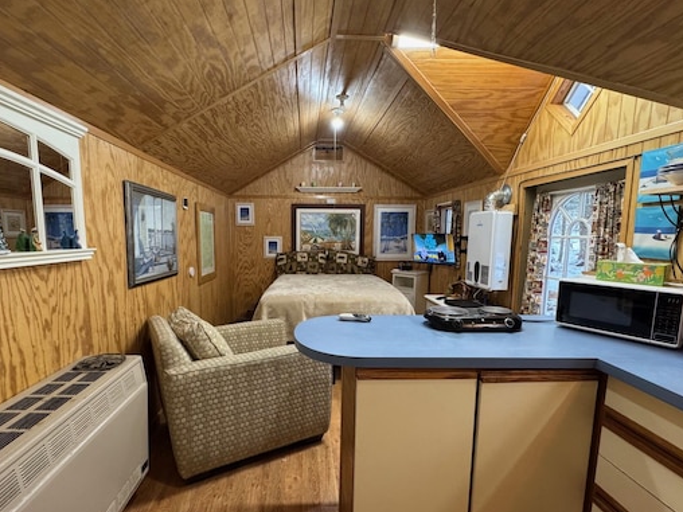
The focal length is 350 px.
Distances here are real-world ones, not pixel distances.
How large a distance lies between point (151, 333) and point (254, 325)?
2.71 ft

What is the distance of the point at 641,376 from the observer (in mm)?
1288

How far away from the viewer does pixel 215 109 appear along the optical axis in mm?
2479

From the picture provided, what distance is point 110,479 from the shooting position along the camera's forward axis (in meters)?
1.51

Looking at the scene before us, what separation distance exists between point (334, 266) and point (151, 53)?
421cm

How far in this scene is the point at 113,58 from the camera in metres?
1.47

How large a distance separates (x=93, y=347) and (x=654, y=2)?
9.40 ft

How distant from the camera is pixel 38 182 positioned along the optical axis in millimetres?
1459

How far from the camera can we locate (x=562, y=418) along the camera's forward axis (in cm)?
152

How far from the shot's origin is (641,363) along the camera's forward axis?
1.42 m

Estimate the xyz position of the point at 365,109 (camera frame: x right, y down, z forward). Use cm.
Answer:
(22, -155, 388)

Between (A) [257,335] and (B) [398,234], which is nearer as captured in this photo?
(A) [257,335]

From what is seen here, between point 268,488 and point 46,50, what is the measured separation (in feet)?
7.68

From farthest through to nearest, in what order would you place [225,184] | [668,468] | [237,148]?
[225,184]
[237,148]
[668,468]

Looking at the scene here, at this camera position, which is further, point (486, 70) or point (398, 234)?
point (398, 234)

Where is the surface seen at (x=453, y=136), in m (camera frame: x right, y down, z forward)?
(1.00, -1.08, 3.37)

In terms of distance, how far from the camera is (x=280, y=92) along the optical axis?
286 cm

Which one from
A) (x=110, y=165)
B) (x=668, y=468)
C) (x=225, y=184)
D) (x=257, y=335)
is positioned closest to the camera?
(x=668, y=468)

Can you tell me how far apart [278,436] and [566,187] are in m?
2.73

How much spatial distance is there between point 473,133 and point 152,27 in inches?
103

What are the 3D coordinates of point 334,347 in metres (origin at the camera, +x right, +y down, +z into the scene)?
(-0.04, 0.39, 1.47)

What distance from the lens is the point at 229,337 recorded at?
2.60 meters
